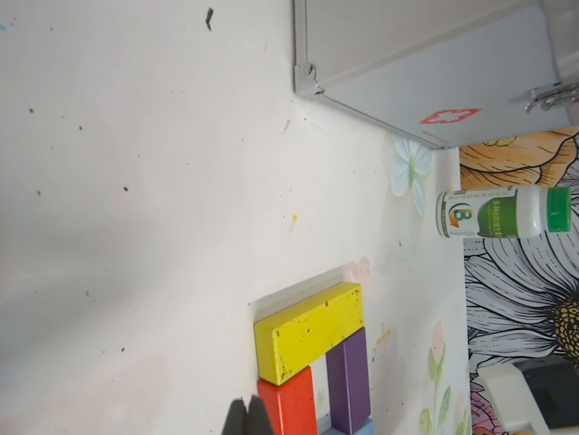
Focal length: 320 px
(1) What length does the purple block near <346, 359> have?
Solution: 6.1 cm
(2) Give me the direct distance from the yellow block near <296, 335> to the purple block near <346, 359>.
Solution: 5.6 cm
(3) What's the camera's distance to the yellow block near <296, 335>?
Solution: 17.0 cm
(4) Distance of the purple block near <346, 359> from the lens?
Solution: 20.4 cm
